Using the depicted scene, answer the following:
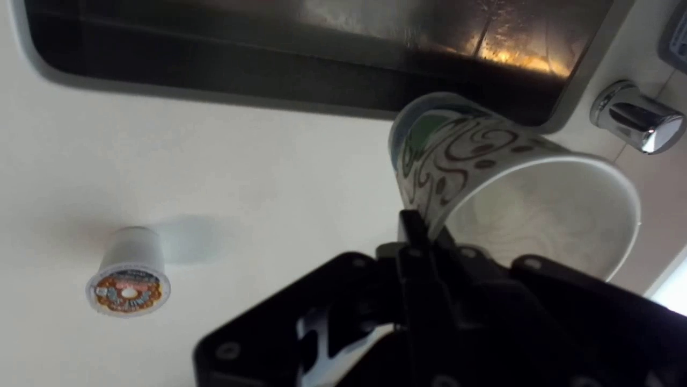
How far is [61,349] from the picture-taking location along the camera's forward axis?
0.333 metres

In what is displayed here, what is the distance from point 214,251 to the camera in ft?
1.066

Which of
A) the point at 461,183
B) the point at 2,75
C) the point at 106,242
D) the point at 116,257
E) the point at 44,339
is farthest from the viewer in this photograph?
the point at 44,339

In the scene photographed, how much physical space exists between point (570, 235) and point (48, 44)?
292 millimetres

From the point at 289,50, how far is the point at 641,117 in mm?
305

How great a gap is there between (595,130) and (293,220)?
30.6 cm

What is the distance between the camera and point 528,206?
0.195 m

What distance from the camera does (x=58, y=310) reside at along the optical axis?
310 mm

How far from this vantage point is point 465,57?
0.311 m

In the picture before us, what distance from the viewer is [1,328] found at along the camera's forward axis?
0.303m

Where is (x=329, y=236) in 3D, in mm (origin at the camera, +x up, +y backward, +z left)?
(-38, -356, 15)

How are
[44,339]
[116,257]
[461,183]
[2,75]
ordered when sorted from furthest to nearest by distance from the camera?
[44,339] → [116,257] → [2,75] → [461,183]

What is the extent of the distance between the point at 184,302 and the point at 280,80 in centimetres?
21.3

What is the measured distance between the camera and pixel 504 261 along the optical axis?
0.195m

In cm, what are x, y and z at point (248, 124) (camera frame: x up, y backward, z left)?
(4.8, -27.3, 6.8)

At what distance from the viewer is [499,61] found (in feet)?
1.058

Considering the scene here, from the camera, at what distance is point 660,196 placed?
1.558 ft

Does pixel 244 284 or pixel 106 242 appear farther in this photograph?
pixel 244 284

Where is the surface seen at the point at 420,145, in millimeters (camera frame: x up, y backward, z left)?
(23, -182, -34)

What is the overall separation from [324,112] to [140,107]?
0.396ft

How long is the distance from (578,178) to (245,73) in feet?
0.679

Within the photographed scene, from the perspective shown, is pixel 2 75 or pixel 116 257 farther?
pixel 116 257

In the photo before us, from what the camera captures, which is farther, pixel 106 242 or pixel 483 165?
pixel 106 242
